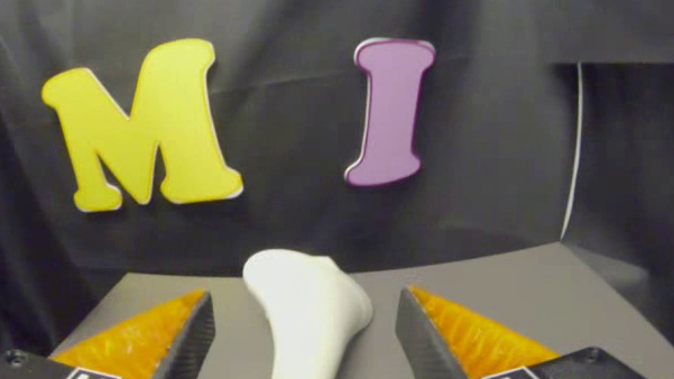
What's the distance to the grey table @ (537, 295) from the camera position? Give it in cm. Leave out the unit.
27.1
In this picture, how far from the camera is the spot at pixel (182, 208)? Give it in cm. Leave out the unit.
67.7
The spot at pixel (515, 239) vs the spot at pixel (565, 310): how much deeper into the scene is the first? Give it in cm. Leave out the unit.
48.4
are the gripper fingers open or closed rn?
The gripper fingers are open, with a gap between them.
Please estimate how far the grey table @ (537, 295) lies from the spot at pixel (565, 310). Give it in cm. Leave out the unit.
3.5
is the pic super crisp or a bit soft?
It's a bit soft, with not much fine detail.
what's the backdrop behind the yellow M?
dark, black-looking fabric
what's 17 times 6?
102
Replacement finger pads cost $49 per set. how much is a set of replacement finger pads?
$49 per set
